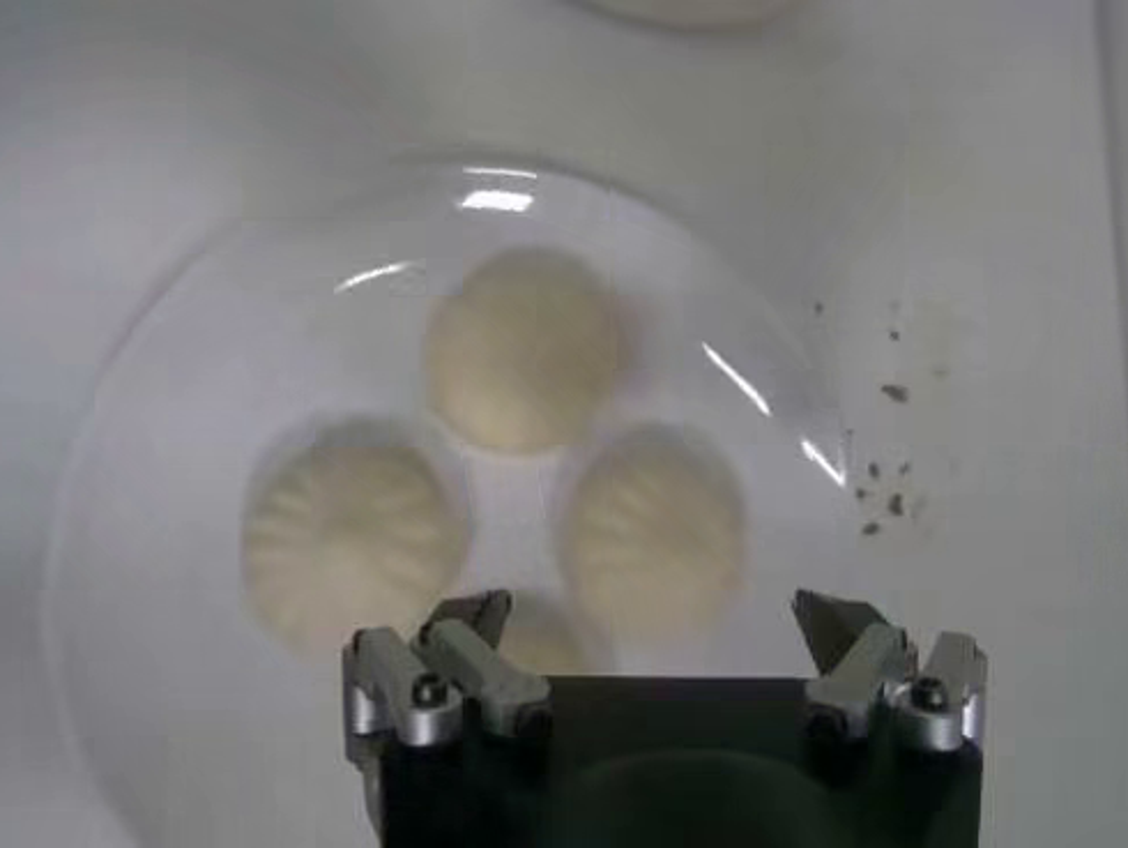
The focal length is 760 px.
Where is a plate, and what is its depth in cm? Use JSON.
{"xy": [153, 441], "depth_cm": 28.2}
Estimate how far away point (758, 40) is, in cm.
36.9
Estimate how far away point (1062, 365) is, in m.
0.383
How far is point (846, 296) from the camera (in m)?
0.362
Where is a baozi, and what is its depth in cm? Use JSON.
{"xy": [654, 531], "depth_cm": 32.6}
